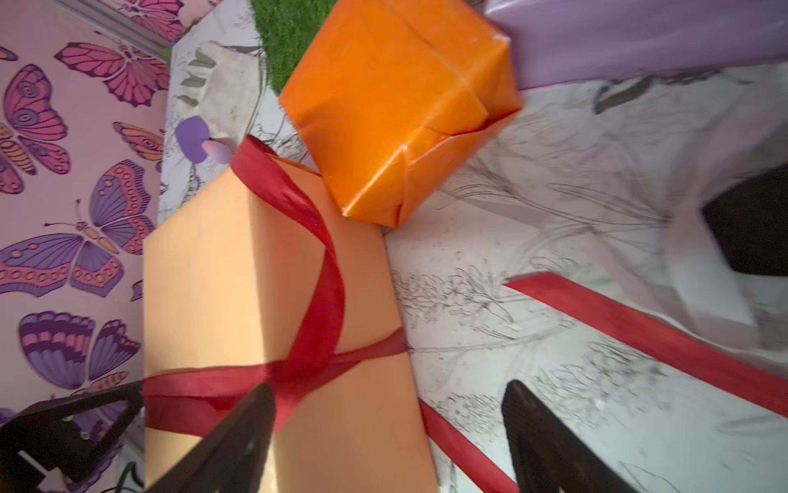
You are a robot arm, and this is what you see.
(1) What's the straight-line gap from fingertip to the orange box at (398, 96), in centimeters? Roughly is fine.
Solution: 16 cm
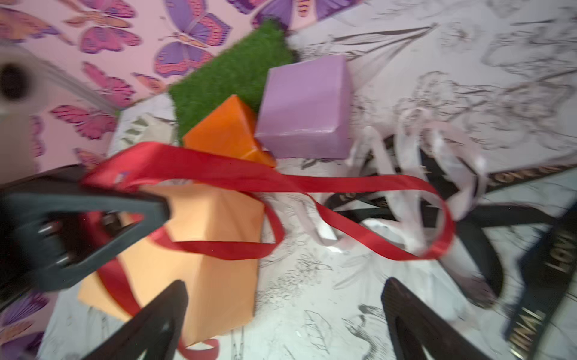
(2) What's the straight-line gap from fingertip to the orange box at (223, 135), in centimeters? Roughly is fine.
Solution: 31 cm
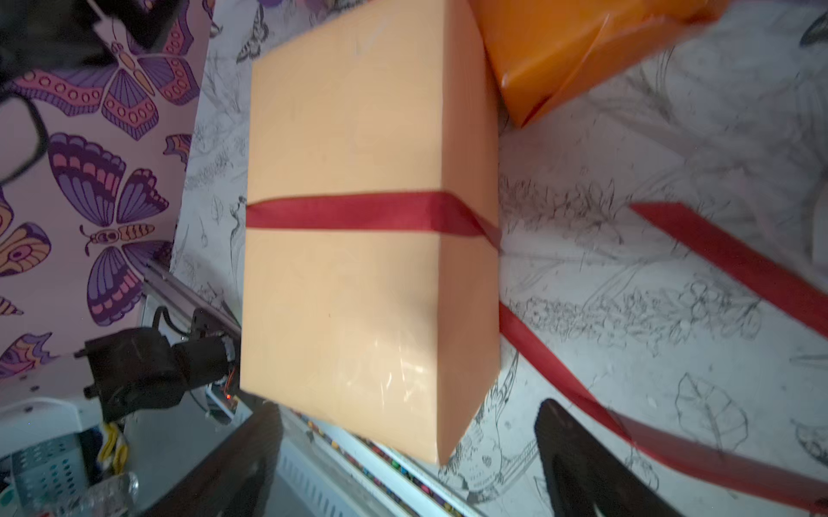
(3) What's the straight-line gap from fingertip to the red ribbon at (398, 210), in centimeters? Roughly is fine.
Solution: 9 cm
